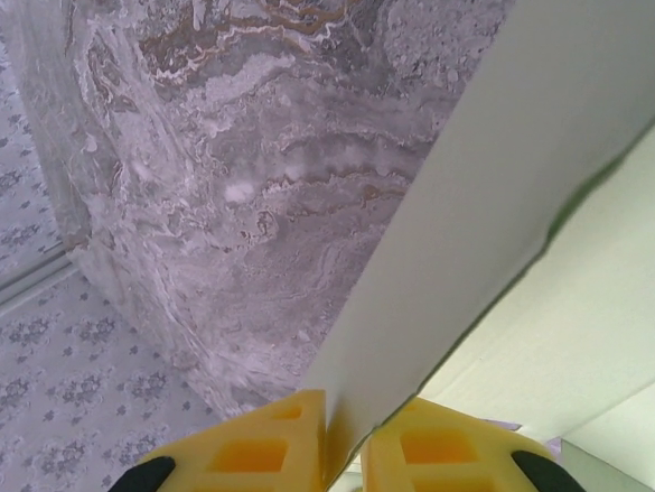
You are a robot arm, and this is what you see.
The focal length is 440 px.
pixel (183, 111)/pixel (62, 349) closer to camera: pixel (183, 111)
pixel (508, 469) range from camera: 5.8 cm
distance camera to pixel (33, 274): 65.1 cm
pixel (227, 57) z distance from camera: 20.5 cm
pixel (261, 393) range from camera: 43.9 cm
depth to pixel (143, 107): 27.7 cm
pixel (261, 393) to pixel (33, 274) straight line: 43.9 cm
